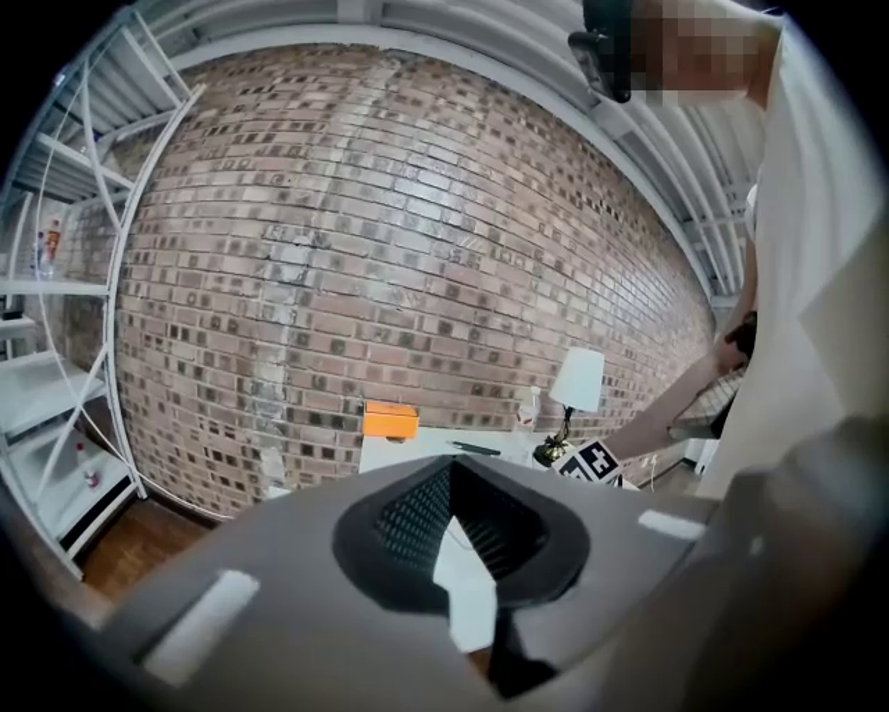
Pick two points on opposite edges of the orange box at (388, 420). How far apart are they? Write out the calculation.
True size ~ 14.9 cm
Opposite edges: (364, 418), (418, 424)
Size in pixels = sqrt((418 - 364)**2 + (424 - 418)**2) = 54 px
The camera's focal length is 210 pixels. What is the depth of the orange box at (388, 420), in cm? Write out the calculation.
Depth = focal length * true size / size in pixels = 210 * 14.9 / 54 = 57.9 cm
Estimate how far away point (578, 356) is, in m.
0.626
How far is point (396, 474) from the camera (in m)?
0.082
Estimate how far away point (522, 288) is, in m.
0.709
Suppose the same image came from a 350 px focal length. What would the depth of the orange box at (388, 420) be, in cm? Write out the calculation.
Depth = focal length * true size / size in pixels = 350 * 14.9 / 54 = 96.6 cm
